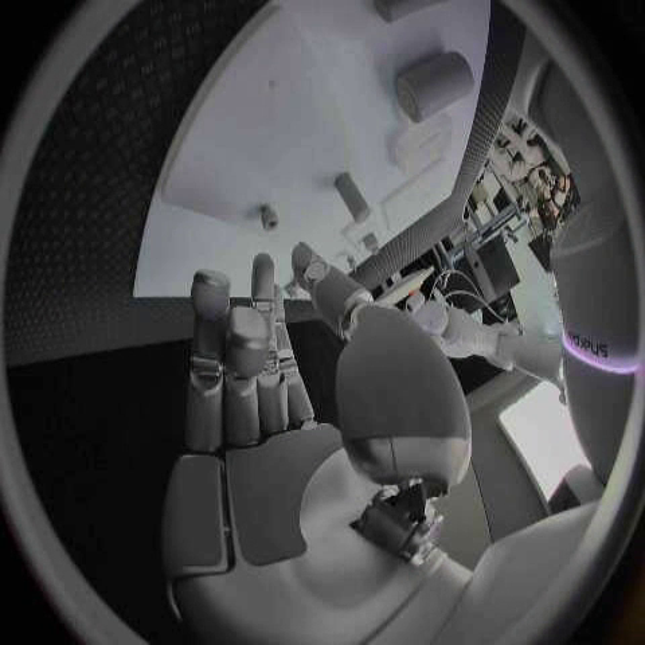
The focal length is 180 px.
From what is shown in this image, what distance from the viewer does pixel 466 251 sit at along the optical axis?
0.946 m

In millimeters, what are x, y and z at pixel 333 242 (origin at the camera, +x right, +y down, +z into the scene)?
(24, -96, 263)

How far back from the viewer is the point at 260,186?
0.386ft

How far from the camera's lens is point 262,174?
0.359 feet

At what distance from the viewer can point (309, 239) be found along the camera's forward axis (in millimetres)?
225

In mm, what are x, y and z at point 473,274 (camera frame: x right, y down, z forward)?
(1068, -259, 953)

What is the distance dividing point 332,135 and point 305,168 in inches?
1.20

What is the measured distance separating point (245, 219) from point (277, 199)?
3.1cm

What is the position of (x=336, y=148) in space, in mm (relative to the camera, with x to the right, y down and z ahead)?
(15, -113, 121)

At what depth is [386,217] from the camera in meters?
0.259

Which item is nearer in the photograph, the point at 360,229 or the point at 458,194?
the point at 360,229

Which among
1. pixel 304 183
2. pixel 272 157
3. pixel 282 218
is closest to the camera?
pixel 272 157

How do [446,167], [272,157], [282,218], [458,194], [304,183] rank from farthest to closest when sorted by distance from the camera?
[458,194] > [446,167] > [282,218] > [304,183] > [272,157]

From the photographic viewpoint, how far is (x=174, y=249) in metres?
0.120

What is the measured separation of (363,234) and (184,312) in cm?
28.7

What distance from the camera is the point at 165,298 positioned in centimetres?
16.7

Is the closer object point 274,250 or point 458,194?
point 274,250

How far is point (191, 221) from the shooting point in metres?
0.109

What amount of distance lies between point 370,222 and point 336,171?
0.125 metres

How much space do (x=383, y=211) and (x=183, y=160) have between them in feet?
0.834

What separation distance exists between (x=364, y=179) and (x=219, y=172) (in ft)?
0.486

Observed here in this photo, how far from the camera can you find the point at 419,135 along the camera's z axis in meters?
0.124

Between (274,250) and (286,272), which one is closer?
(274,250)
